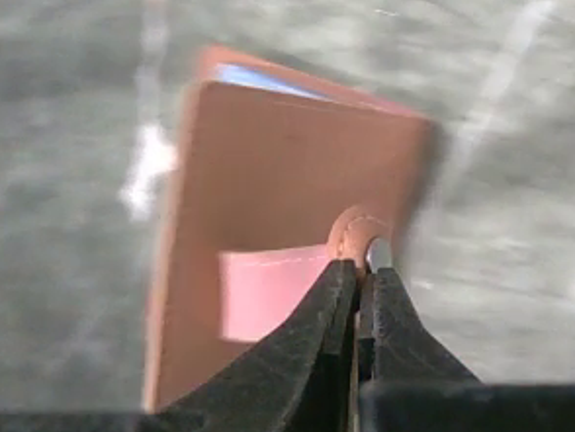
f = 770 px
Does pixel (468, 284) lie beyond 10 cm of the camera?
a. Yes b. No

a.

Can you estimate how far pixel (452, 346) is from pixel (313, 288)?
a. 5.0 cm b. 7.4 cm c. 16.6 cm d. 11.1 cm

d.

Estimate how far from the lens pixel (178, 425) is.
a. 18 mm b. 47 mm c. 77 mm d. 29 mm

c.

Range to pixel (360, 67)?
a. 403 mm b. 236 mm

b.

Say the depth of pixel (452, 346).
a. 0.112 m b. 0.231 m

b.

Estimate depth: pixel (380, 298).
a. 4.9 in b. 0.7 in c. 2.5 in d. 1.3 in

a.

